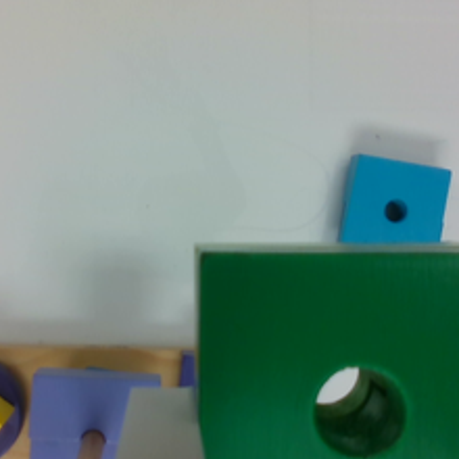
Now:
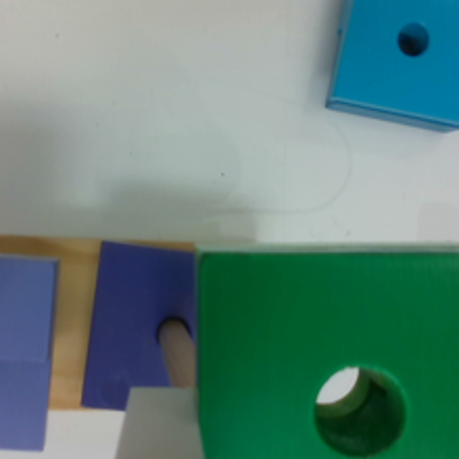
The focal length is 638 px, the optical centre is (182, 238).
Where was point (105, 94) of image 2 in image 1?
[180, 244]
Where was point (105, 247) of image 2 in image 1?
[184, 358]
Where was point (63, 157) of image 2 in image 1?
[151, 288]
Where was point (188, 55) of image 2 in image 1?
[238, 216]
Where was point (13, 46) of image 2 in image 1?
[118, 214]
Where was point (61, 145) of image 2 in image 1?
[150, 280]
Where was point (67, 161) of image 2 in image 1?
[154, 291]
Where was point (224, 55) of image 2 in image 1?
[263, 215]
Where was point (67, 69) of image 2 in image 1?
[154, 228]
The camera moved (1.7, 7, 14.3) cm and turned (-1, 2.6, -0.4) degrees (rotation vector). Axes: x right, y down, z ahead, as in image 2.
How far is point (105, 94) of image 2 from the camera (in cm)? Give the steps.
In image 1: (180, 244)
Lens distortion: small
Corrected for the turn = (180, 244) rotated by (1, -2.6, 0.4) degrees = (151, 233)
Disparity in y = 233 - 94 = 139 px
Pixels from centre = 233 - 238 = -5 px
Depth = (focal length * move down - pixels from centre * move ahead) / disparity = (638 * 7 - (-5) * 14.3) / 139 = (4466 - (-71.5)) / 139 = 4537.5 / 139 = 32.6 cm
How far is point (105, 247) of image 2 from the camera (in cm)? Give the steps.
In image 1: (184, 358)
Lens distortion: small
Corrected for the turn = (184, 358) rotated by (1, -2.6, 0.4) degrees = (154, 347)
Disparity in y = 347 - 247 = 100 px
Pixels from centre = 347 - 238 = 109 px
Depth = (focal length * move down - pixels from centre * move ahead) / disparity = (638 * 7 - 109 * 14.3) / 100 = (4466 - 1558.7) / 100 = 2907.3 / 100 = 29.1 cm
